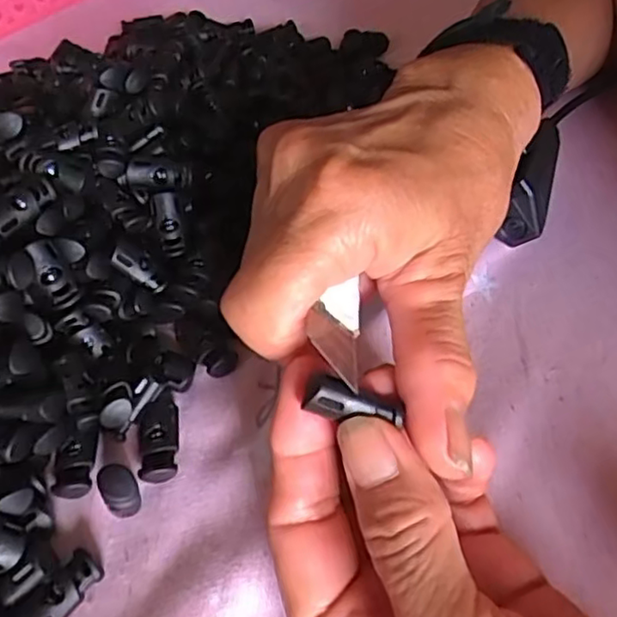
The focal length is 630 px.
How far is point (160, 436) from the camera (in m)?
0.227
